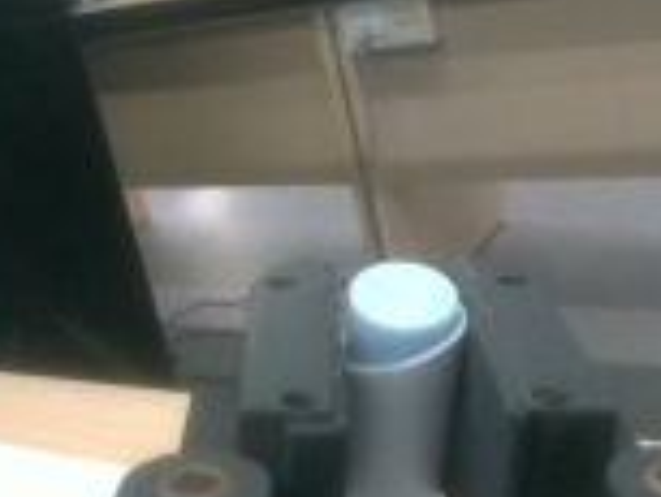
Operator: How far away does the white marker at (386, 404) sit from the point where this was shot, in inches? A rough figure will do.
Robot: around 4 inches
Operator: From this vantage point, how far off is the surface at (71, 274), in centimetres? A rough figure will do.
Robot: around 147 centimetres
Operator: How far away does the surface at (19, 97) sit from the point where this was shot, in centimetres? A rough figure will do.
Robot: around 139 centimetres
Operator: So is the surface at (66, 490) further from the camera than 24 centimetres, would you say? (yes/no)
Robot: yes
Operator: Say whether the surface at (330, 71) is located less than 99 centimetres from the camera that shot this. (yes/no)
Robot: no
